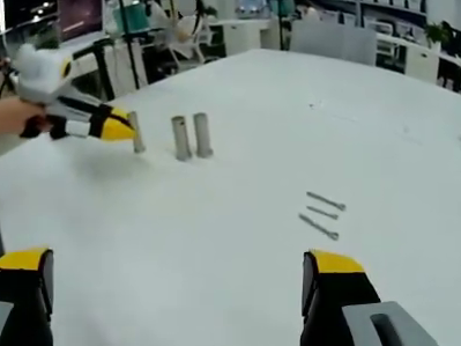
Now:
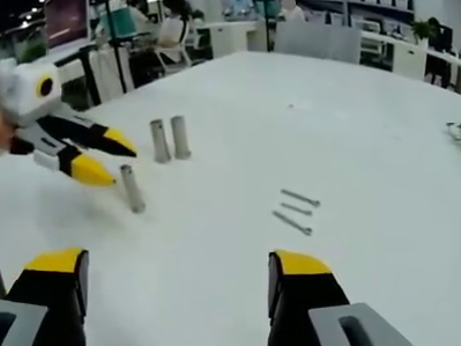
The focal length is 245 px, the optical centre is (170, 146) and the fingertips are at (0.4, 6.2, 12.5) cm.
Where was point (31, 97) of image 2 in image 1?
[55, 77]
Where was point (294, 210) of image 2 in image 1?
[320, 213]
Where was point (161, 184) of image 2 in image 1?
[182, 181]
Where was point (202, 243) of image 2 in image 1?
[228, 244]
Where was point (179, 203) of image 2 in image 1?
[202, 201]
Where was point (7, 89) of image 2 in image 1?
[29, 71]
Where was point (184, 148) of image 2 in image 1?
[206, 146]
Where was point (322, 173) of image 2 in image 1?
[346, 175]
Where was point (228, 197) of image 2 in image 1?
[252, 197]
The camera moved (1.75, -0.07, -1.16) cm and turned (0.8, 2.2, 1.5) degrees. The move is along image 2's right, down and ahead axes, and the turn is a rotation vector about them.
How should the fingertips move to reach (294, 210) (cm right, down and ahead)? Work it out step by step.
Match in image 1: (320, 213)
Lens distortion: too large to triangulate
Depth by eye ~ 24.5 cm
Right of the camera ~ 14.0 cm
Down from the camera ~ 7.3 cm
Offset = (right, down, depth) - fingertips = (14.0, 7.3, 24.5) - (0.4, 6.2, 12.5) = (13.6, 1.1, 12.0) cm
Between the fingers? no
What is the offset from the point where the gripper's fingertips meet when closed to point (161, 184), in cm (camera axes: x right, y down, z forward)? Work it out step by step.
Match in image 1: (182, 181)
Lens distortion: small
Without the rotation = (182, 181) rotated by (-0.8, -2.2, -1.5) degrees = (174, 184)
Shift in x = 174 - 161 = 13 px
Pixels from centre = 174 - 170 = 4 px
Depth = (focal length * move right - pixels from centre * move ahead) / shift = (245 * 1.75 - 4 * (-1.16)) / 13 = (428.75 - (-4.64)) / 13 = 433.39 / 13 = 33.3 cm
Right of the camera = (x - centre x) * depth / focal length = (161 - 170) * 33.3 / 245 = -1.2 cm
Down from the camera = (y - centre y) * depth / focal length = (184 - 146) * 33.3 / 245 = 5.2 cm
Offset = (right, down, depth) - fingertips = (-1.2, 5.2, 33.3) - (0.4, 6.2, 12.5) = (-1.6, -1.0, 20.8) cm
Between the fingers? no
